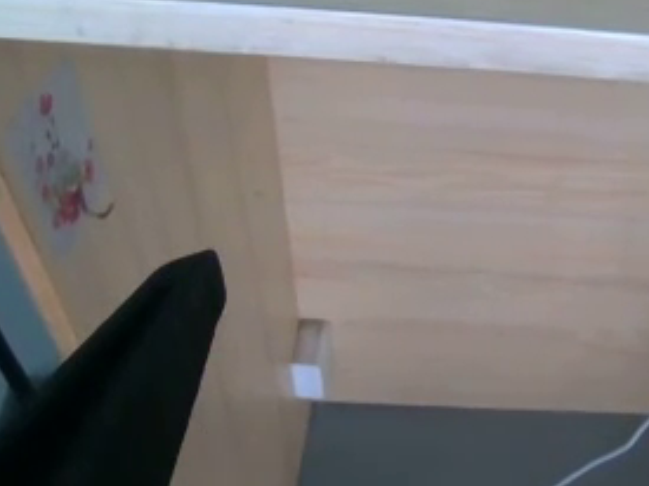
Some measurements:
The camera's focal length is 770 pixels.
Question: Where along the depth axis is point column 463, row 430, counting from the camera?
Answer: 1246 millimetres.

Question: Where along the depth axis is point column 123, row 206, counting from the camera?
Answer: 509 millimetres.

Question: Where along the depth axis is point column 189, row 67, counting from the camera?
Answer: 630 millimetres.

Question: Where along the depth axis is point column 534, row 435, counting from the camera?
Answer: 1223 millimetres.

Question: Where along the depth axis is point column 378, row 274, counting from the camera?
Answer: 1080 millimetres.

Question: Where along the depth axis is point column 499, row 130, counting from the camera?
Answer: 891 millimetres.

